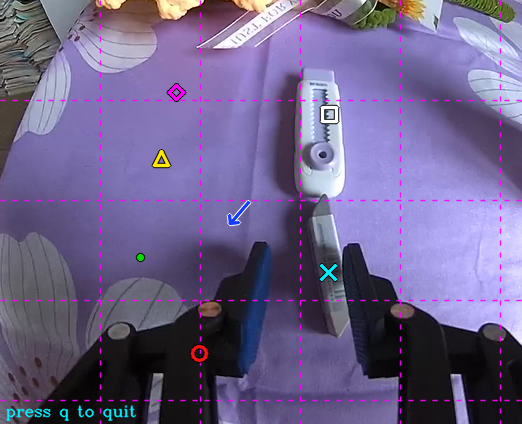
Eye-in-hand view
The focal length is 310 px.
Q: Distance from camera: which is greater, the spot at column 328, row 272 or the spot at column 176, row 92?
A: the spot at column 176, row 92
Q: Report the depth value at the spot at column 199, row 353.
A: 2.7 inches or so.
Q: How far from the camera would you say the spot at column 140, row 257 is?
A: It's 5.7 inches away.
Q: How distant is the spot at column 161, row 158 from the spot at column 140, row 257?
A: 2.1 inches or so.
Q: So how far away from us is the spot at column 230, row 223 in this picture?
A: Somewhere near 5.9 inches.
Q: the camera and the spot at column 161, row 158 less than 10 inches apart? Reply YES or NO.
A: YES
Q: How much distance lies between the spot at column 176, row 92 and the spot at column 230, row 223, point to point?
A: Best guess: 3.6 inches.
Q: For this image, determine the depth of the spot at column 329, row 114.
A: I'd say 6.0 inches.
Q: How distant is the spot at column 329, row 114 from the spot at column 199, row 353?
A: About 5.2 inches apart.
